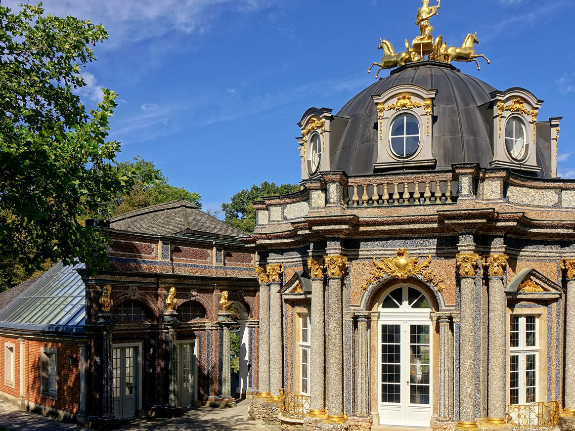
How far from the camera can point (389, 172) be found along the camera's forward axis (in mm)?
15745

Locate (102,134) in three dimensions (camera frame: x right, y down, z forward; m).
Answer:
(-4.47, -1.96, 13.51)

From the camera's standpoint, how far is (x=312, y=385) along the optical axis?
615 inches

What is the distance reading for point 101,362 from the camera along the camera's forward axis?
19.1 m

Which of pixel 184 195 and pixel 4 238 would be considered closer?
pixel 4 238

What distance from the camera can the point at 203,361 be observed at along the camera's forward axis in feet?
74.4

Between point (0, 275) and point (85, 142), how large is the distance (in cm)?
3788

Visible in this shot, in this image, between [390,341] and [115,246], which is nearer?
[390,341]

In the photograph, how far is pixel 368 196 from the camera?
51.9 feet

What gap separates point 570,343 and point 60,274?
22.6 m

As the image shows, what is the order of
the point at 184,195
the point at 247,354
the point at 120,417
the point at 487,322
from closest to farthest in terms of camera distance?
the point at 487,322
the point at 120,417
the point at 247,354
the point at 184,195

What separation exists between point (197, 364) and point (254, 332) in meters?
2.73

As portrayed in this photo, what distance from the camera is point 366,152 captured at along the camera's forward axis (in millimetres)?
18002

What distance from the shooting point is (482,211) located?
13921 millimetres

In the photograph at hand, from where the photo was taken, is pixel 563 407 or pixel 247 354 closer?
pixel 563 407

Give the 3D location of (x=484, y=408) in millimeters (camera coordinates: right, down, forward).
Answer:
(5399, 5287, 14196)

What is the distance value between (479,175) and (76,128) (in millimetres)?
10503

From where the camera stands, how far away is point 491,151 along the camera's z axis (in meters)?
16.9

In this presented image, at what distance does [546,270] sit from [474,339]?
364 cm

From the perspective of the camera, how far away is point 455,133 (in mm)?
17102

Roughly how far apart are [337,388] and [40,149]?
976 cm

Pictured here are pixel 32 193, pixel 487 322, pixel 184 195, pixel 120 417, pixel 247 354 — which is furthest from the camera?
pixel 184 195

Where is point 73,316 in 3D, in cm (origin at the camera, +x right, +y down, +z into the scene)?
(-817, 389, 2117)
